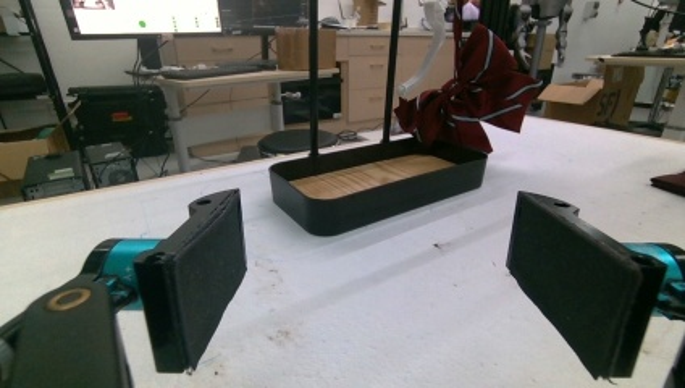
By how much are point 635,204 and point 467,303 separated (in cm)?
22.9

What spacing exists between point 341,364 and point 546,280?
10.9 centimetres

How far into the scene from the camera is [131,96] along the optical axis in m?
2.22

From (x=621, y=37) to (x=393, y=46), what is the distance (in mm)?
5104

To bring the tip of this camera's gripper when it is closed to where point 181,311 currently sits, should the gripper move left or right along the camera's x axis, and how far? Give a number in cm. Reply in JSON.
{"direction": "left", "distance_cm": 4.2}

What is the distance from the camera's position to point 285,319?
186 millimetres

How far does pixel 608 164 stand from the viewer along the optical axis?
0.41 m

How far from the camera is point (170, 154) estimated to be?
96.31 inches

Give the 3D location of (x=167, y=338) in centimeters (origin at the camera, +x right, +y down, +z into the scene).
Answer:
(-3.5, 2.9, 7.0)

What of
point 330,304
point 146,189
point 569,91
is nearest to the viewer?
point 330,304

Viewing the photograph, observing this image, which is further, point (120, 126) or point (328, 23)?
point (328, 23)

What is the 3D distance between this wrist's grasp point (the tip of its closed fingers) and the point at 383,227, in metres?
0.17

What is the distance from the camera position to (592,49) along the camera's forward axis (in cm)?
388.1

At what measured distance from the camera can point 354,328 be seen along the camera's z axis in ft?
0.59

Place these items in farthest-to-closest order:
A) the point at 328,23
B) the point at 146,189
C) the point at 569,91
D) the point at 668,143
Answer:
the point at 328,23 > the point at 569,91 > the point at 668,143 > the point at 146,189

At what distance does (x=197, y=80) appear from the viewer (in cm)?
131.1

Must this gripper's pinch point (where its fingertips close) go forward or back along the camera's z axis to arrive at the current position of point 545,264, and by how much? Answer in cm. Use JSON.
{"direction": "back", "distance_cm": 3.2}

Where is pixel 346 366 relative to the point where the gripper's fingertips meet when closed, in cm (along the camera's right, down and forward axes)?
(-0.8, 7.1, 4.5)

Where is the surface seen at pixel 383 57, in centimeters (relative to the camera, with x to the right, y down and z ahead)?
(34.4, -115.2, 295.1)

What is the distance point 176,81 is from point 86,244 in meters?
1.18

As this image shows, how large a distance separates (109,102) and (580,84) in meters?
2.91

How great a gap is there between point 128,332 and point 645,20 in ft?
18.64

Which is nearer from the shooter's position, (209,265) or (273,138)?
(209,265)

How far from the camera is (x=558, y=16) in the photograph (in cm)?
298.9

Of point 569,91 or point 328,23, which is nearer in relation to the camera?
point 569,91

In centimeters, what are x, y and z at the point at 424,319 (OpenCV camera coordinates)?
(4.3, 6.6, 18.5)

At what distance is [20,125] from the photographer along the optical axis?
231.5 cm
